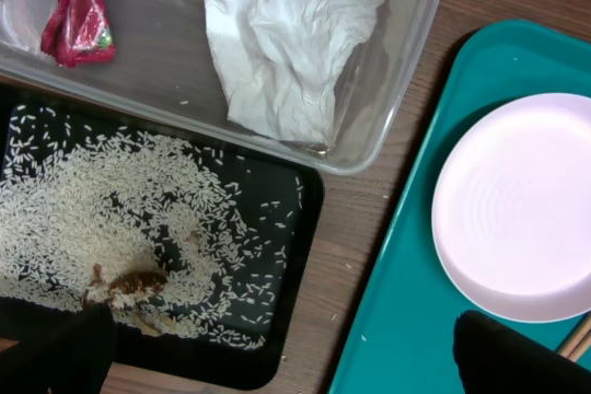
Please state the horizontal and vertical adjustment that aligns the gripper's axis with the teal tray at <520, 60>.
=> right: 19.3 cm / up: 4.6 cm
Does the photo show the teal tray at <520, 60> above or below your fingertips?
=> above
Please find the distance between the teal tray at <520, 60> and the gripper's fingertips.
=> 31.3 cm
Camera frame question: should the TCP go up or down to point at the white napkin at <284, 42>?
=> up
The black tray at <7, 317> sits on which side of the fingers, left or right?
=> left
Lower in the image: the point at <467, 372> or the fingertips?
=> the point at <467, 372>
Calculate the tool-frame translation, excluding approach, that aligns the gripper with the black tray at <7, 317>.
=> left: 24.1 cm / down: 15.5 cm
